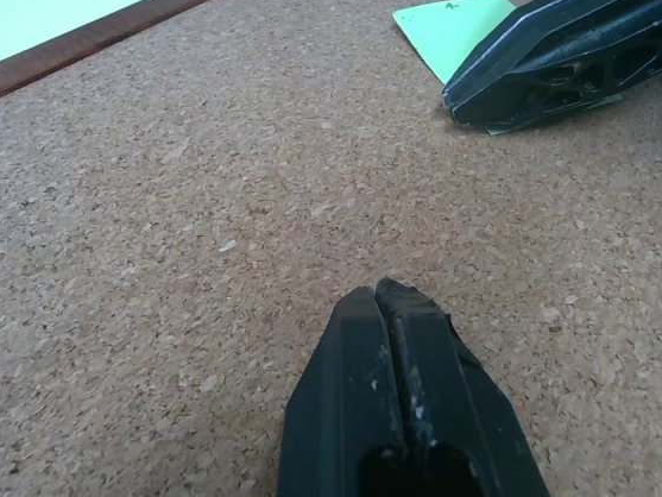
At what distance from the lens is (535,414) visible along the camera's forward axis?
8.8 centimetres

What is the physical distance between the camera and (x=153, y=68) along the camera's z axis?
168 millimetres

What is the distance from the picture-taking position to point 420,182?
128 mm

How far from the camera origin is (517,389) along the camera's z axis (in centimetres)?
9.1

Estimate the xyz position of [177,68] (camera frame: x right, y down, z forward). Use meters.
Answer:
(-0.055, -0.064, 0.167)

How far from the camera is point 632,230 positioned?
11.6 centimetres

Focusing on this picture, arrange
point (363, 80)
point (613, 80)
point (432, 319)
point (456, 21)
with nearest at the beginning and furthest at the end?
point (432, 319), point (613, 80), point (363, 80), point (456, 21)

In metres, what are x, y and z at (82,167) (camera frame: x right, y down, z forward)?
(-0.072, -0.024, 0.136)

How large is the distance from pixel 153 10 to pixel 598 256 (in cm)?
18.8

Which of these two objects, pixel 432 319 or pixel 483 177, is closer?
pixel 432 319

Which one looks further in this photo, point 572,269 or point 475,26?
point 475,26

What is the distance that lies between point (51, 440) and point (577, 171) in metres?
0.14

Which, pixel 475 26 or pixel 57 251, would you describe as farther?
pixel 475 26

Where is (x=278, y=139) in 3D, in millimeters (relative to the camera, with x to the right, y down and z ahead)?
(-16, -33, 141)

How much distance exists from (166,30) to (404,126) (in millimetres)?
108

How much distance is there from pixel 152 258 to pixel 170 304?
0.01m

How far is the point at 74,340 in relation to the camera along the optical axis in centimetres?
10.1

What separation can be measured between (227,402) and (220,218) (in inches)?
1.96

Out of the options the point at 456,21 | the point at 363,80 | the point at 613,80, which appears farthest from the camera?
the point at 456,21

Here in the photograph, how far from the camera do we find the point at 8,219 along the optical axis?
0.406ft

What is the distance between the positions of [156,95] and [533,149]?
0.399 ft

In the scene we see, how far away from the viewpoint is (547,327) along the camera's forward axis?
99 mm

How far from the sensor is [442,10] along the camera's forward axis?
0.19 metres
